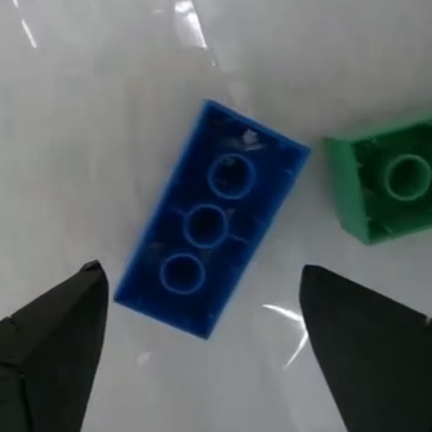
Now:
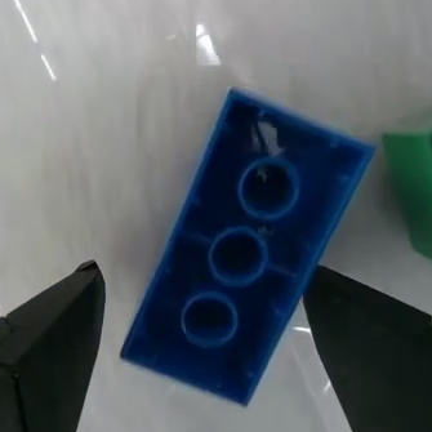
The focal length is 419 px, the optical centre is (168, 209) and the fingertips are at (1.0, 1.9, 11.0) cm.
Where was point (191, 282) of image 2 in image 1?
[170, 244]
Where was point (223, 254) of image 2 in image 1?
[195, 224]
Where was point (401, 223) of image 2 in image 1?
[332, 205]
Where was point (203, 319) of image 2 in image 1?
[177, 273]
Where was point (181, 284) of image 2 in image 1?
[161, 246]
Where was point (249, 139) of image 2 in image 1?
[218, 138]
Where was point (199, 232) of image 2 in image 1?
[177, 206]
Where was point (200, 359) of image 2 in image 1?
[174, 303]
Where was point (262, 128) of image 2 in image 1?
[229, 130]
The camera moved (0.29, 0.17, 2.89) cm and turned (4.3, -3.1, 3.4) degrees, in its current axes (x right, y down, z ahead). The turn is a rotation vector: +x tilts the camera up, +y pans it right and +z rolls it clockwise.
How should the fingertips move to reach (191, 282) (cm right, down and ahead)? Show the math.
Same point in image 1: (170, 244)
Lens distortion: small
With the camera's turn undone = (170, 244) rotated by (-4.3, 3.1, -3.4) degrees = (196, 275)
Disparity in y = 275 - 282 = -7 px, too small to triangulate
Depth ≈ 9.6 cm
Right of the camera = (x - centre x) · depth / focal length = (191 - 168) · 9.6 / 419 = 0.5 cm
Down from the camera = (y - centre y) · depth / focal length = (282 - 209) · 9.6 / 419 = 1.7 cm
Offset = (right, down, depth) - fingertips = (0.5, 1.7, 9.6) - (1.0, 1.9, 11.0) = (-0.5, -0.2, -1.4) cm
Between the fingers? yes
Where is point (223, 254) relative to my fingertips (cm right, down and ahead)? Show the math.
Same point in image 1: (195, 224)
Lens distortion: small
With the camera's turn undone = (195, 224) rotated by (-4.3, 3.1, -3.4) degrees = (220, 253)
Disparity in x = 220 - 223 = -3 px, too small to triangulate
Depth ≈ 9.5 cm
Right of the camera = (x - centre x) · depth / focal length = (223 - 168) · 9.5 / 419 = 1.2 cm
Down from the camera = (y - centre y) · depth / focal length = (254 - 209) · 9.5 / 419 = 1.0 cm
Offset = (right, down, depth) - fingertips = (1.2, 1.0, 9.5) - (1.0, 1.9, 11.0) = (0.2, -0.9, -1.5) cm
Between the fingers? maybe
